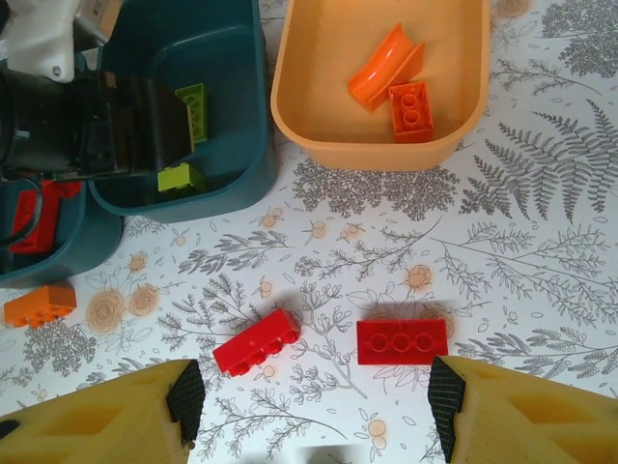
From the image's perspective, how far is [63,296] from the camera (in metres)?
0.353

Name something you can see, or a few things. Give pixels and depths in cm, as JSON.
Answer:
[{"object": "orange tub", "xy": [291, 107], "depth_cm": 32.8}, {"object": "orange brick", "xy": [410, 108], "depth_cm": 32.0}, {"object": "red brick", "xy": [46, 227], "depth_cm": 37.8}]

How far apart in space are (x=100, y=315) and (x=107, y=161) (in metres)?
0.196

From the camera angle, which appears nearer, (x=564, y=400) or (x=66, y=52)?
(x=564, y=400)

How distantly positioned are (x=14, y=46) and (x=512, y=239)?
356mm

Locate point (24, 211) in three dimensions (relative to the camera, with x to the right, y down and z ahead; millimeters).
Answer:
(-294, -21, 381)

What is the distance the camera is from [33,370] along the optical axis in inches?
13.97

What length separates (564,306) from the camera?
0.904ft

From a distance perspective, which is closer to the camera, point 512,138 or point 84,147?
point 84,147

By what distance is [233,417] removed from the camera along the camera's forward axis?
30.4cm

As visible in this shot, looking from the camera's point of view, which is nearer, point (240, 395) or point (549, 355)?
point (549, 355)

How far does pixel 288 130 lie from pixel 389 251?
12.8 centimetres

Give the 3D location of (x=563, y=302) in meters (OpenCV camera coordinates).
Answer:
(0.186, 0.052, 0.276)

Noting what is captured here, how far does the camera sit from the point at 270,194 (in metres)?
0.354

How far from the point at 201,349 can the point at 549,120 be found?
0.357 metres

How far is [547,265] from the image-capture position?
28.6 centimetres

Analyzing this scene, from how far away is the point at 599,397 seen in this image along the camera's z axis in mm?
68

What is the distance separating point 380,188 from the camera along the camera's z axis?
13.07 inches
